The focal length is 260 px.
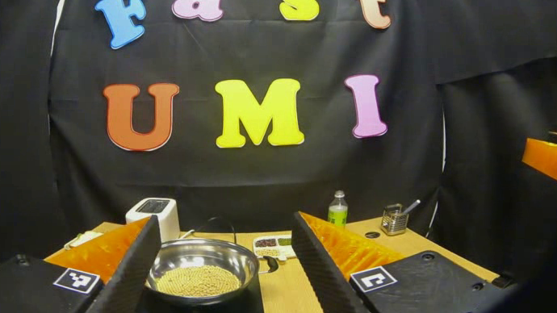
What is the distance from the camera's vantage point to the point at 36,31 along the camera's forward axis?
59.4 cm

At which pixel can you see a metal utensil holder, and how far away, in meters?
(393, 222), 0.792 meters

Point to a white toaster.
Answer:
(154, 212)

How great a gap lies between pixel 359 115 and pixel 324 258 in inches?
38.74

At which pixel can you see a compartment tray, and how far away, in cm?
[274, 245], 79.0 cm

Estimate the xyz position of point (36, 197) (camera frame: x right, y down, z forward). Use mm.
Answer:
(-902, 251, 665)

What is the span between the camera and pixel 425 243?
26.69 inches

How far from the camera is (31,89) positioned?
25.05 inches

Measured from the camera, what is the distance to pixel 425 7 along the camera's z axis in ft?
3.115

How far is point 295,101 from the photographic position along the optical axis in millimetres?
1004

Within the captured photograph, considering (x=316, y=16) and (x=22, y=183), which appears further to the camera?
(x=316, y=16)

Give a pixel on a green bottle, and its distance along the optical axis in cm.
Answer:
(337, 209), 76.1 cm

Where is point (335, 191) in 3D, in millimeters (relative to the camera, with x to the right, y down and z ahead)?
(231, 166, 1024)

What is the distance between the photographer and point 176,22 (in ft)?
2.877

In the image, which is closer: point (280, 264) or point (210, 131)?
point (280, 264)

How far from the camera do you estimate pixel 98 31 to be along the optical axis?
2.585 feet

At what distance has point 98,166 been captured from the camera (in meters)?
0.842

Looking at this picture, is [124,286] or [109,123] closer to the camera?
[124,286]

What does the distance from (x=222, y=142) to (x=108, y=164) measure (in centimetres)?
47.0

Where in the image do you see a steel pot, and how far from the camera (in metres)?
[201,269], 0.562 metres

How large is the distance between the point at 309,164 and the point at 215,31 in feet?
2.402

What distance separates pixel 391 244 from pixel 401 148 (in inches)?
19.12
